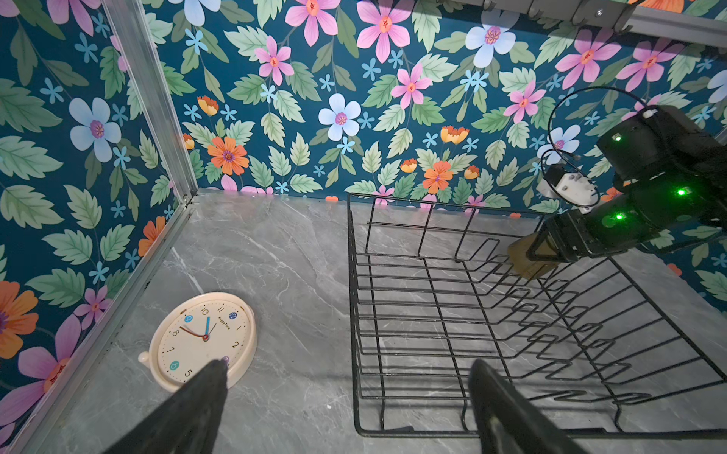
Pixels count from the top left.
camera to point x=564, y=73 distance pls
[millimetres] Format: JSON
Answer: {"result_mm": 487}
camera to point x=244, y=235 distance pls
[millimetres] Format: JSON
Answer: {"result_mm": 511}
camera to point x=582, y=159 distance pls
[millimetres] Format: JSON
Answer: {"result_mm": 603}
camera to point x=120, y=319 distance pls
[millimetres] Format: JSON
Answer: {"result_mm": 378}
camera to point x=281, y=54 distance pls
[millimetres] Format: JSON
Answer: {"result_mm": 456}
